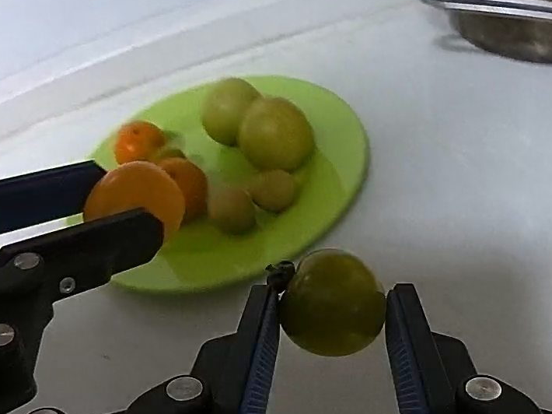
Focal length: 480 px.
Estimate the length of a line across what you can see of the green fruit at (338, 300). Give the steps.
True span: about 2.8 cm
Edges: (312, 353), (359, 259)
Apparent span = sqrt((359 - 312)^2 + (353 - 259)^2) = 105 px
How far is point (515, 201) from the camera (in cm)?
29.0
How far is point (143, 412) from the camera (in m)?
0.066
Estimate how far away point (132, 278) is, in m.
0.259
